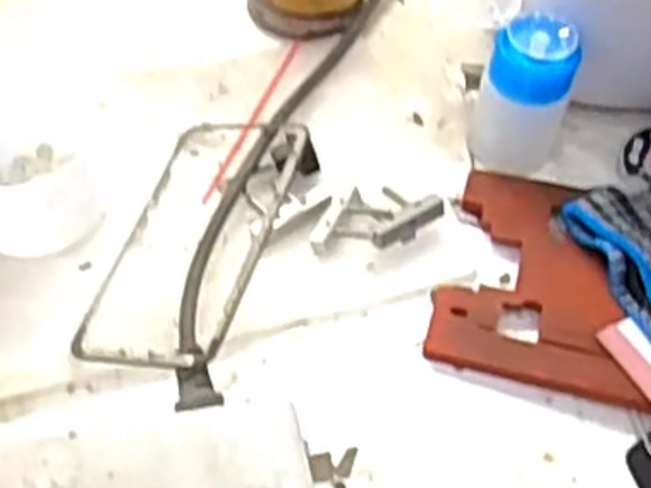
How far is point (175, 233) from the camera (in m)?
0.465
